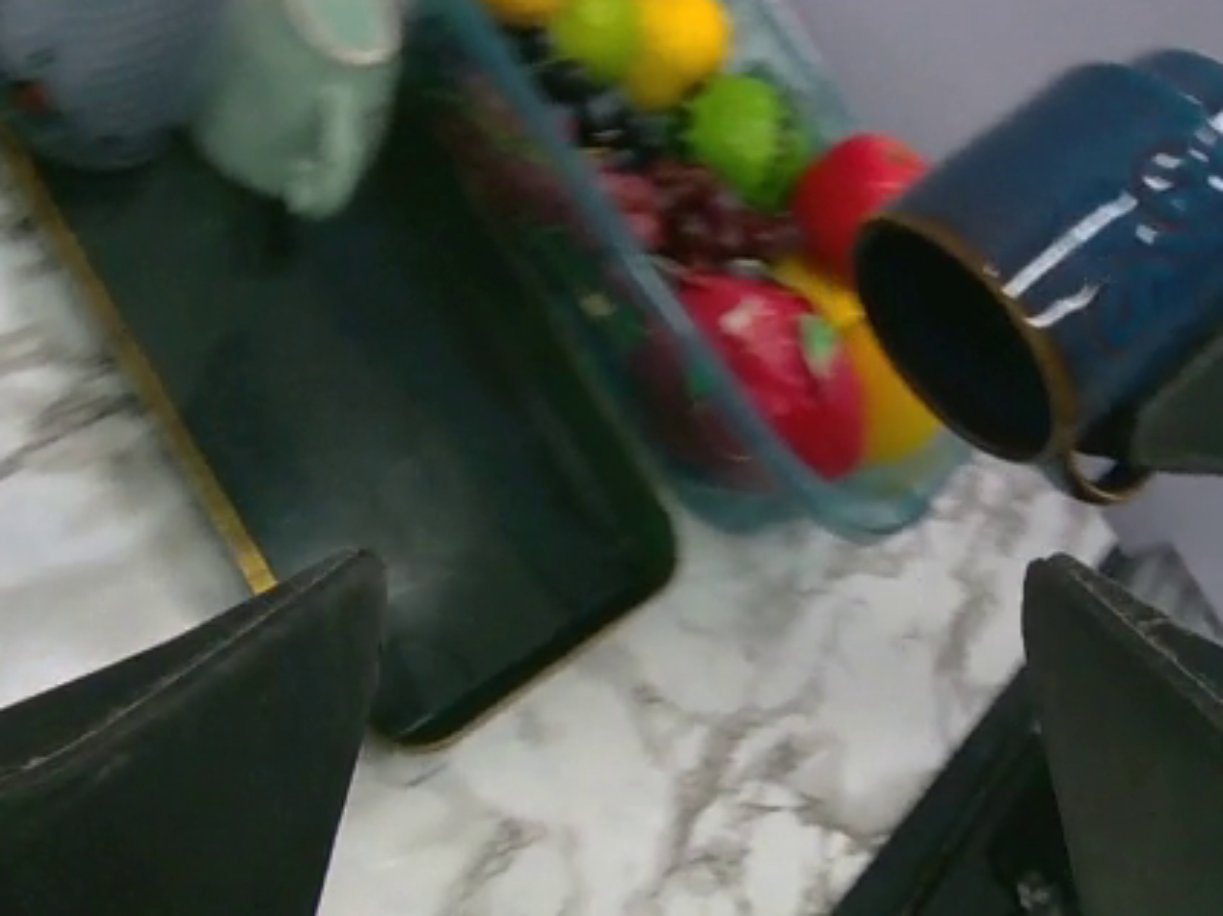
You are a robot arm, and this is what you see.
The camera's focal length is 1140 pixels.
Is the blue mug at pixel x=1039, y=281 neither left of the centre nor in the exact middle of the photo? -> yes
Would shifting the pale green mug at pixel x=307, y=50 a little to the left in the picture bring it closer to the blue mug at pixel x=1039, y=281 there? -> no
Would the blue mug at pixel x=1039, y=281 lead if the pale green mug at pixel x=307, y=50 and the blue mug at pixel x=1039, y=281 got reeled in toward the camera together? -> yes
